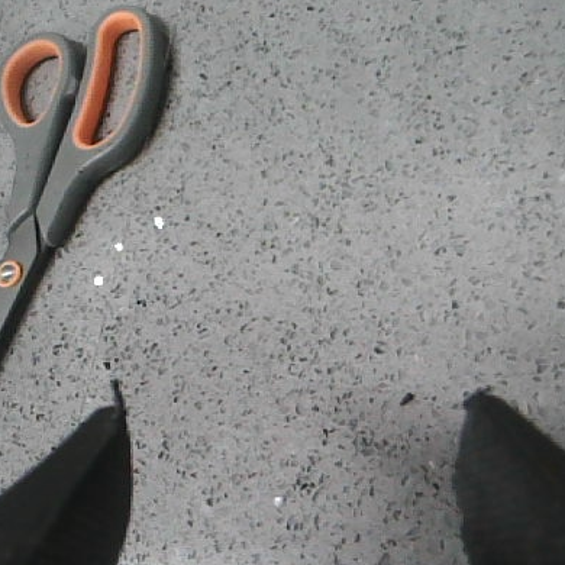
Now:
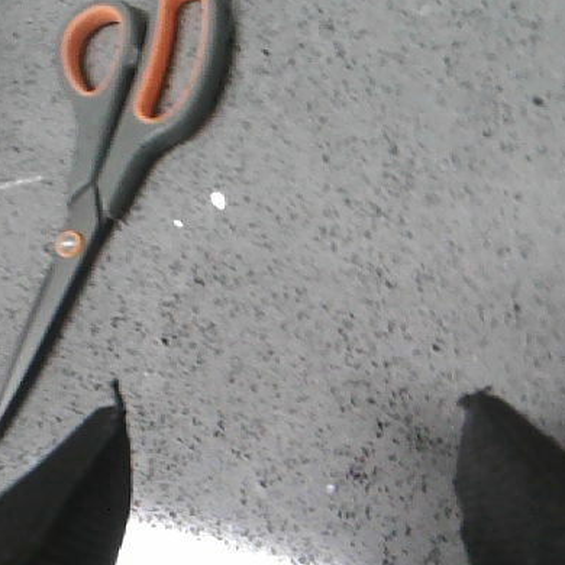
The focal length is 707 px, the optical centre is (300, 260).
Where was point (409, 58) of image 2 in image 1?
[341, 74]
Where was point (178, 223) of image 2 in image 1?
[120, 247]
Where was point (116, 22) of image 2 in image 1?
[55, 56]
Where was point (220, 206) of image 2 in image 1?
[161, 227]
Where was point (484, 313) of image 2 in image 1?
[424, 313]
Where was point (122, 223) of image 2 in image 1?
[63, 251]
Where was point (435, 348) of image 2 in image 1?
[377, 351]
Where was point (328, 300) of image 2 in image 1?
[270, 312]
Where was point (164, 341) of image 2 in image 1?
[106, 365]
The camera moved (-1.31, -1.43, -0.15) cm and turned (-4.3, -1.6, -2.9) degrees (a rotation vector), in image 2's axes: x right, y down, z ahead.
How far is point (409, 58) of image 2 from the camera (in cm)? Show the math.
Same point in image 1: (341, 74)
Lens distortion: small
With the camera's turn undone = (341, 74) rotated by (4.3, 1.6, 2.9) degrees = (373, 18)
Parallax in y = 18 - 58 = -40 px
Pixels from centre = 18 - 260 = -242 px
Depth = (focal length · move down - pixels from centre · move ahead) / parallax = (707 · (-1.43) - (-242) · (-0.15)) / (-40) = (-1011.01 - 36.3) / (-40) = -1047.31 / (-40) = 26.2 cm
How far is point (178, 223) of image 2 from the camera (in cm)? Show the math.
Same point in image 1: (120, 247)
Lens distortion: small
With the camera's turn undone = (120, 247) rotated by (4.3, 1.6, 2.9) degrees = (142, 185)
Parallax in y = 185 - 223 = -38 px
Pixels from centre = 185 - 260 = -75 px
Depth = (focal length · move down - pixels from centre · move ahead) / parallax = (707 · (-1.43) - (-75) · (-0.15)) / (-38) = (-1011.01 - 11.25) / (-38) = -1022.26 / (-38) = 26.9 cm
